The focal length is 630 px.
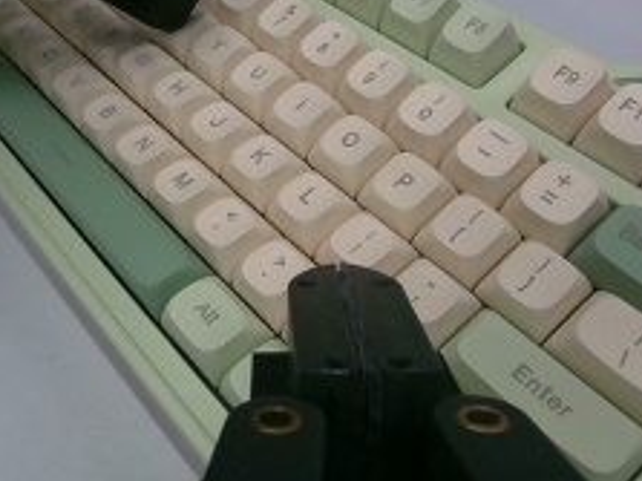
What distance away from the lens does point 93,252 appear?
0.163 meters

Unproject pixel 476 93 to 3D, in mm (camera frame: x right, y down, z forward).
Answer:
(41, -38, 170)

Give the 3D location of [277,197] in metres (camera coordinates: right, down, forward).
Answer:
(-0.011, -0.011, 0.156)

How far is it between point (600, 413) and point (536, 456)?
0.066 meters

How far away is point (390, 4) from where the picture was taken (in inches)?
7.11

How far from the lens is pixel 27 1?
0.726 ft

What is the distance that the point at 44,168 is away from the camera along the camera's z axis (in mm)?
173

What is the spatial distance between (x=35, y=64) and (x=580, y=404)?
18.1 cm

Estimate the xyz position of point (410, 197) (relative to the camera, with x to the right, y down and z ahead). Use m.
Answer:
(0.021, -0.010, 0.150)

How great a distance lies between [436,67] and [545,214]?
0.058 m

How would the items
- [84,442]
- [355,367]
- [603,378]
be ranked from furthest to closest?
[84,442] → [603,378] → [355,367]

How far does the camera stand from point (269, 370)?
0.085 m

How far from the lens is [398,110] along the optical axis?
0.161 meters

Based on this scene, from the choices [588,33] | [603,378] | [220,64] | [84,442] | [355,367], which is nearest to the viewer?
[355,367]

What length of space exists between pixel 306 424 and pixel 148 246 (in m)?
0.097

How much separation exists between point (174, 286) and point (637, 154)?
110mm

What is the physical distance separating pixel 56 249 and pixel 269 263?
64 mm

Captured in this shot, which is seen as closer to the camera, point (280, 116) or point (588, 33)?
point (280, 116)

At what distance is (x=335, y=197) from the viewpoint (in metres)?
0.153

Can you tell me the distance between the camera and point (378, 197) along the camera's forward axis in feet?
0.501

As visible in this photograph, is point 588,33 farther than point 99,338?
Yes

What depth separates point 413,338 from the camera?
8.1 cm

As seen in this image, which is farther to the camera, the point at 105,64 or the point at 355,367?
the point at 105,64
